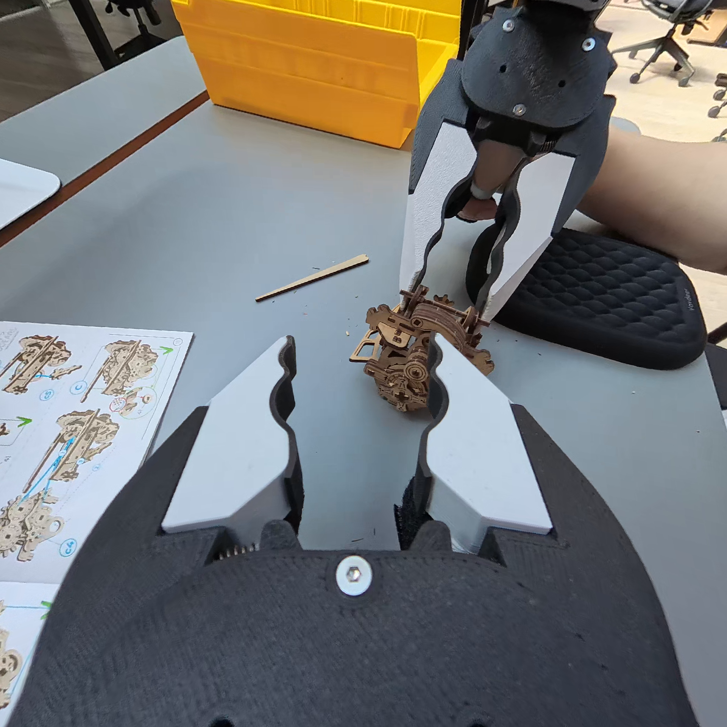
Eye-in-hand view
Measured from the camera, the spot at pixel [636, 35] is 113 inches away.
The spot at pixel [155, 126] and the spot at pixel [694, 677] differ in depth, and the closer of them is the spot at pixel [694, 677].
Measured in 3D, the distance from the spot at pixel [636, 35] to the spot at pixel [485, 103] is 185 inches.
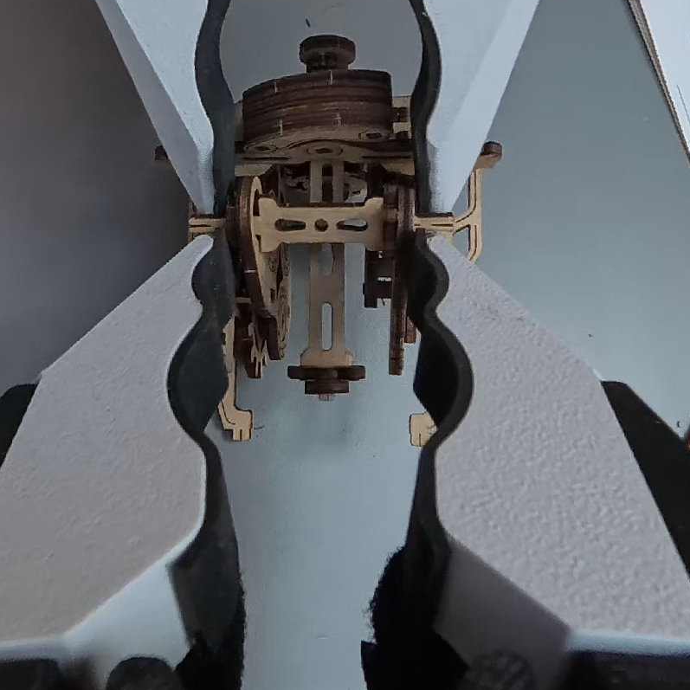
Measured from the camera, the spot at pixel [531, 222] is 9 inches away.
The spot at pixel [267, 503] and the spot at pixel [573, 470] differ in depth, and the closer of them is the spot at pixel [573, 470].
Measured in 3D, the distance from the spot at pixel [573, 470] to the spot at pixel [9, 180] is 6 inches.
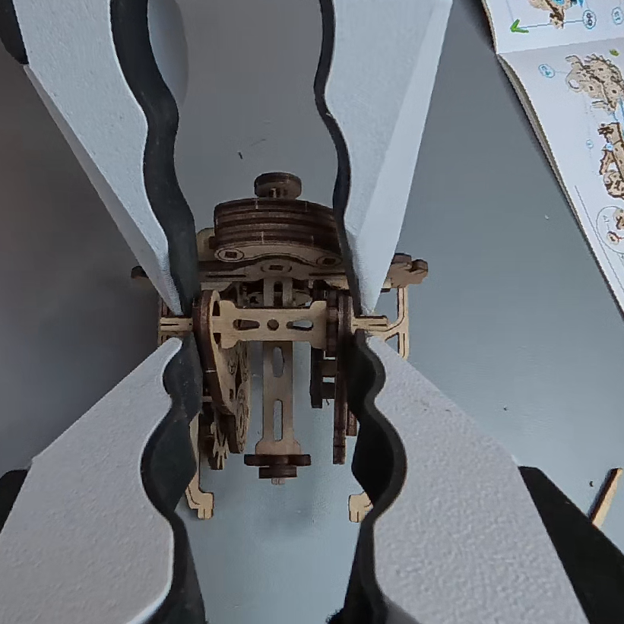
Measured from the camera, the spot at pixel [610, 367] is 10 inches away.
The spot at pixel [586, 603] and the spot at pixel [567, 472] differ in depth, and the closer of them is the spot at pixel [586, 603].
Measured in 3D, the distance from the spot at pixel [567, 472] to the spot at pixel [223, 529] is 5 inches.
